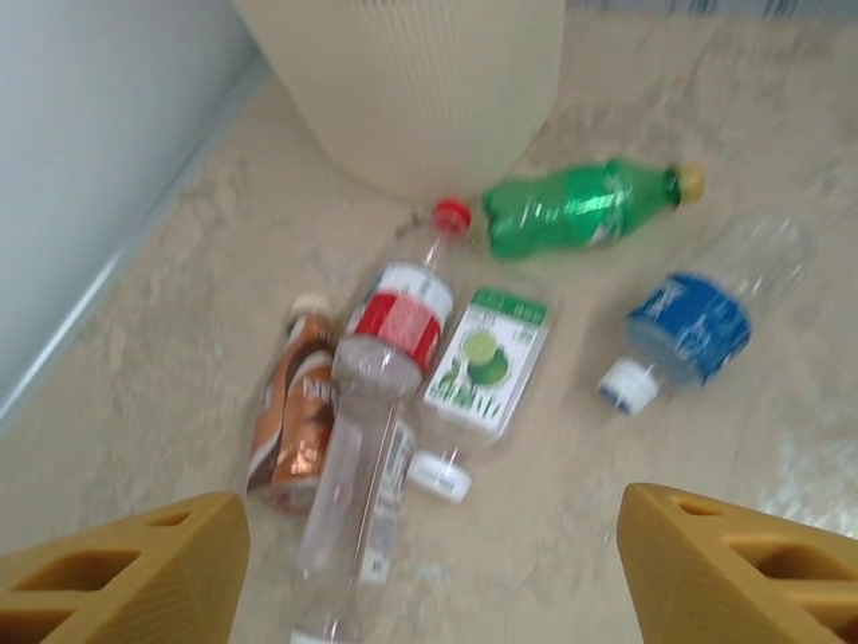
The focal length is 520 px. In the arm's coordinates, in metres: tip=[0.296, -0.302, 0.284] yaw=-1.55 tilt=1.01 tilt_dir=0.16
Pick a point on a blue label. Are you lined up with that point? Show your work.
Blue label: at (704, 315)
Going straight down, the gripper lands at: (522, 593)
Offset right in the image ≈ 0.123 m
Offset up in the image ≈ 0.141 m
Image right, in the arm's axes = (cos(yaw), sin(yaw)) = (cos(-1.55), sin(-1.55)) = (0.021, -1.000)
Image up, in the arm's axes = (-sin(yaw), cos(yaw)) = (1.000, 0.021)
Move = offset right · image right + offset up · image up = 0.123 · (0.021, -1.000) + 0.141 · (1.000, 0.021) = (0.144, -0.120) m
New position = tip + move = (0.296, -0.302) + (0.144, -0.120) = (0.440, -0.422) m
Distance to move = √(0.144² + (-0.120)²) = 0.187 m
Lined up (within 0.02 m)? 0.187 ≥ 0.02, so no
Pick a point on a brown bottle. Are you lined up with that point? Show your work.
Brown bottle: at (298, 416)
Going straight down, the gripper lands at: (522, 593)
Offset right in the image ≈ -0.131 m
Offset up in the image ≈ 0.100 m
Image right, in the arm's axes = (cos(yaw), sin(yaw)) = (cos(-1.55), sin(-1.55)) = (0.021, -1.000)
Image up, in the arm's axes = (-sin(yaw), cos(yaw)) = (1.000, 0.021)
Move = offset right · image right + offset up · image up = -0.131 · (0.021, -1.000) + 0.100 · (1.000, 0.021) = (0.097, 0.133) m
New position = tip + move = (0.296, -0.302) + (0.097, 0.133) = (0.393, -0.169) m
Distance to move = √(0.097² + 0.133²) = 0.165 m
Lined up (within 0.02 m)? 0.165 ≥ 0.02, so no
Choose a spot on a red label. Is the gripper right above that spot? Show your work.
Red label: at (398, 319)
Going straight down, the gripper lands at: (522, 593)
Offset right in the image ≈ -0.063 m
Offset up in the image ≈ 0.159 m
Image right, in the arm's axes = (cos(yaw), sin(yaw)) = (cos(-1.55), sin(-1.55)) = (0.021, -1.000)
Image up, in the arm's axes = (-sin(yaw), cos(yaw)) = (1.000, 0.021)
Move = offset right · image right + offset up · image up = -0.063 · (0.021, -1.000) + 0.159 · (1.000, 0.021) = (0.158, 0.066) m
New position = tip + move = (0.296, -0.302) + (0.158, 0.066) = (0.454, -0.236) m
Distance to move = √(0.158² + 0.066²) = 0.171 m
Lined up (within 0.02 m)? 0.171 ≥ 0.02, so no
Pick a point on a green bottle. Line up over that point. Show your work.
Green bottle: at (577, 208)
Going straight down, the gripper lands at: (522, 593)
Offset right in the image ≈ 0.064 m
Offset up in the image ≈ 0.245 m
Image right, in the arm's axes = (cos(yaw), sin(yaw)) = (cos(-1.55), sin(-1.55)) = (0.021, -1.000)
Image up, in the arm's axes = (-sin(yaw), cos(yaw)) = (1.000, 0.021)
Move = offset right · image right + offset up · image up = 0.064 · (0.021, -1.000) + 0.245 · (1.000, 0.021) = (0.246, -0.059) m
New position = tip + move = (0.296, -0.302) + (0.246, -0.059) = (0.542, -0.361) m
Distance to move = √(0.246² + (-0.059)²) = 0.253 m
Lined up before moving (within 0.02 m)? 0.253 ≥ 0.02, so no
